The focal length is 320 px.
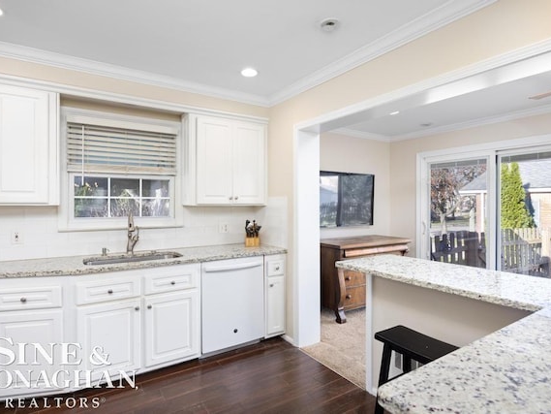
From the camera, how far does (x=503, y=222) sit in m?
4.15

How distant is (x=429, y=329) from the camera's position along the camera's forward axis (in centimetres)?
197

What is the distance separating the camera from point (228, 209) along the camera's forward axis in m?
3.66

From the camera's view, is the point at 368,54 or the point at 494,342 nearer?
the point at 494,342

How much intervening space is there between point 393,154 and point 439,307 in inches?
151

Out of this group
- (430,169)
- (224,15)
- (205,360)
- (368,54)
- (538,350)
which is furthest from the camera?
(430,169)

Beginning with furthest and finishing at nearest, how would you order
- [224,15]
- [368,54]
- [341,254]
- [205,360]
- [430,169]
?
[430,169] → [341,254] → [205,360] → [368,54] → [224,15]

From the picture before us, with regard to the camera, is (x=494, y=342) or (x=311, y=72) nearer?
(x=494, y=342)

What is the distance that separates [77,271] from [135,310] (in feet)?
1.73

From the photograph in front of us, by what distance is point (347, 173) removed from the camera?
4.79 metres

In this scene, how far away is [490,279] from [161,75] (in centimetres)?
301

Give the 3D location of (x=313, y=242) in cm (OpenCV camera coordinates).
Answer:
(39, 37, 328)

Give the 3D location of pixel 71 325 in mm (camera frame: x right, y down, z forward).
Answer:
(-1498, 865, 2298)

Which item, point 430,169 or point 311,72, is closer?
point 311,72

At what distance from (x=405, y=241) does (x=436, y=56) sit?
2953 millimetres

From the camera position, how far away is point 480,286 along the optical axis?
5.38 feet

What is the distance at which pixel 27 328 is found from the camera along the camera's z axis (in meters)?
2.20

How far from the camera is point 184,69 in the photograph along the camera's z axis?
2.82 meters

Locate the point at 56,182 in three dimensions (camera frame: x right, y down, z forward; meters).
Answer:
(-1.79, -0.20, 2.56)

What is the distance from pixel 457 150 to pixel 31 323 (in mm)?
5087

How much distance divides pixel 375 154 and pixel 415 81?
316cm

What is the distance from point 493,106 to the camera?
3651 mm

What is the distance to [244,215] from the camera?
3.78m
